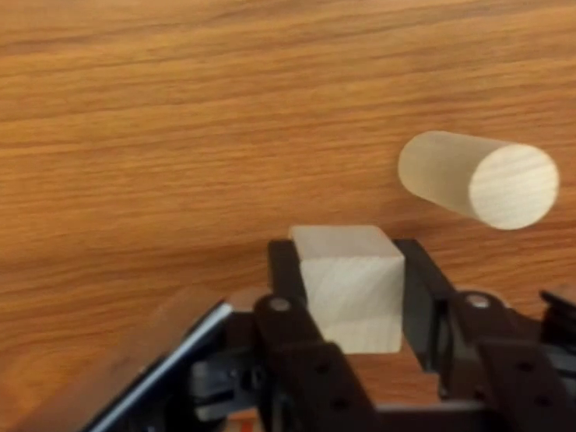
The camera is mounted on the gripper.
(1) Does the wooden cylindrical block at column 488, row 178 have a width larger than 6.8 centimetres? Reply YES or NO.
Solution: NO
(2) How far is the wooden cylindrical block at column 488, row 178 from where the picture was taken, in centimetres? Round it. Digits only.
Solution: 20
